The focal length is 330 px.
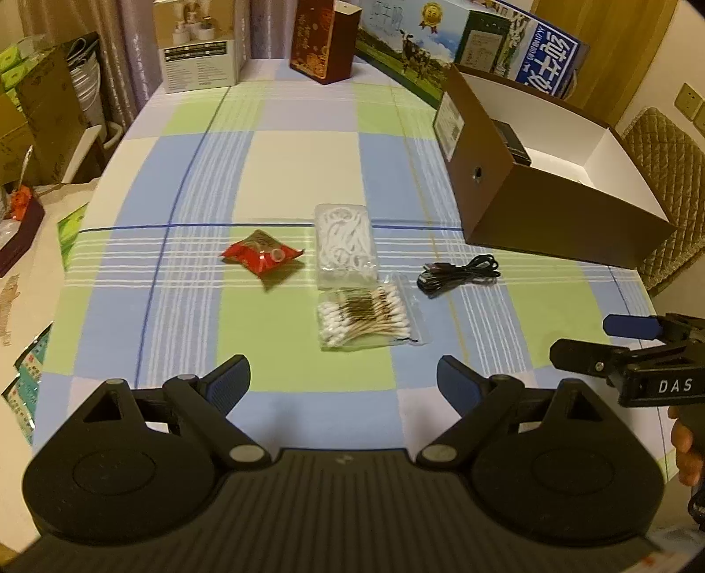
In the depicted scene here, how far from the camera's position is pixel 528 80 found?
1.608 feet

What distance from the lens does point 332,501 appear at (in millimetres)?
48

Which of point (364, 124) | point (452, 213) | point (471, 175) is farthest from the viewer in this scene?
point (364, 124)

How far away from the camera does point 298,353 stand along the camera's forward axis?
0.266m

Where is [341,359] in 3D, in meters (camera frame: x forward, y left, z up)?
(0.268, 0.003, -0.066)

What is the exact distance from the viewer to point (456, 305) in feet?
1.016

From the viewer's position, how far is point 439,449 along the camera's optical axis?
2.43 inches

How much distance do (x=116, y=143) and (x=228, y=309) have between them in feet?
4.805

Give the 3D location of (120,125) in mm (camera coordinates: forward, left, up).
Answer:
(1196, 1091, 753)

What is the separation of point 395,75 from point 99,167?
1.240 metres

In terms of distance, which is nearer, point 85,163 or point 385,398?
point 385,398

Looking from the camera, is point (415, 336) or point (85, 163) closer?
point (415, 336)

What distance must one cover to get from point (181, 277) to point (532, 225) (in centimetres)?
36.9

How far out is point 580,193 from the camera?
26.6 cm

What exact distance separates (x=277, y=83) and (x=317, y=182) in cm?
27.4

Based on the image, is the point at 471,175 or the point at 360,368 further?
the point at 471,175

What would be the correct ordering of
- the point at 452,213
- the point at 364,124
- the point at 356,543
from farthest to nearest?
the point at 364,124
the point at 452,213
the point at 356,543

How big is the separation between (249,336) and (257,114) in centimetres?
34.3

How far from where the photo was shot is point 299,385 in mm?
252

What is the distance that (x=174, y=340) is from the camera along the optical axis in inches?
10.06

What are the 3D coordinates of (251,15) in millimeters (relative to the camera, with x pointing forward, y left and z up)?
(1010, 392, 1115)

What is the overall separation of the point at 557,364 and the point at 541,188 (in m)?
0.184

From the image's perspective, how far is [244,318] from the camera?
0.276 metres
